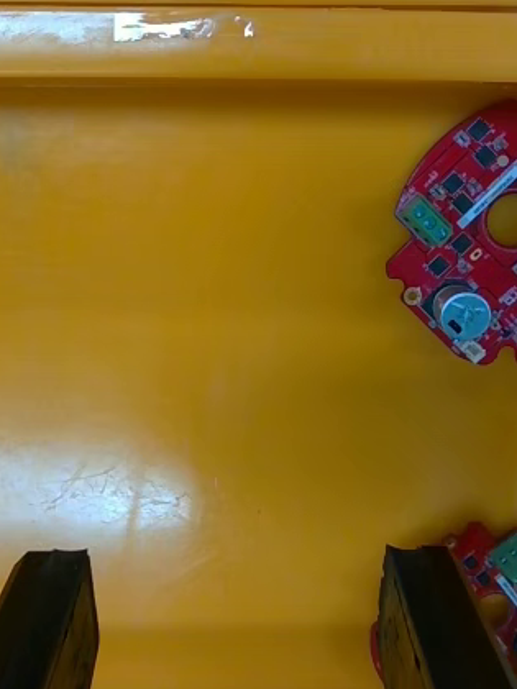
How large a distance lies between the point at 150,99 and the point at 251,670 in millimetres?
248

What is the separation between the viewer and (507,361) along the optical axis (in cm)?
24.6

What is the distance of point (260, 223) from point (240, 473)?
10.1 cm

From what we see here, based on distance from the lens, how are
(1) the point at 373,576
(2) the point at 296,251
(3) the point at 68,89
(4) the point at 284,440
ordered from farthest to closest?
(1) the point at 373,576, (4) the point at 284,440, (2) the point at 296,251, (3) the point at 68,89

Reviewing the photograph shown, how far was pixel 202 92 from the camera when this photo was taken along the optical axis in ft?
0.658

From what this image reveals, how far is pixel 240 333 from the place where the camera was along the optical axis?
0.236 m

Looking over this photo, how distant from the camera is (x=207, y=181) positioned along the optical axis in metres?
0.213

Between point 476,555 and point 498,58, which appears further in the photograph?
point 476,555

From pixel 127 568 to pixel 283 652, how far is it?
81 millimetres

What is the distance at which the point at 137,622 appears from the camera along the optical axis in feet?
0.953

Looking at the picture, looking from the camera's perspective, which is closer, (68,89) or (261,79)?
(261,79)

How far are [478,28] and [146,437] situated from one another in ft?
0.596

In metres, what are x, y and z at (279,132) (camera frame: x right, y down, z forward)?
(0.007, -0.070, 0.207)

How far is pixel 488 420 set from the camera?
10.09 inches

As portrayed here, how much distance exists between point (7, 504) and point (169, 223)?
0.134 meters

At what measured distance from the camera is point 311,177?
21.4 centimetres

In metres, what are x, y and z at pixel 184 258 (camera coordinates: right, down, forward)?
(-0.026, -0.030, 0.223)

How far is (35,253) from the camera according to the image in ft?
0.723

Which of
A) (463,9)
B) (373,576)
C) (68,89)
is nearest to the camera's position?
(463,9)

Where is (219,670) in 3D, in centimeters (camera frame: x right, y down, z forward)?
(-1.8, 14.3, 30.3)

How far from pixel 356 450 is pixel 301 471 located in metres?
0.023

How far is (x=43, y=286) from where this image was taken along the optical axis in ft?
0.740

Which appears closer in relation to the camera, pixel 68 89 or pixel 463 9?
pixel 463 9
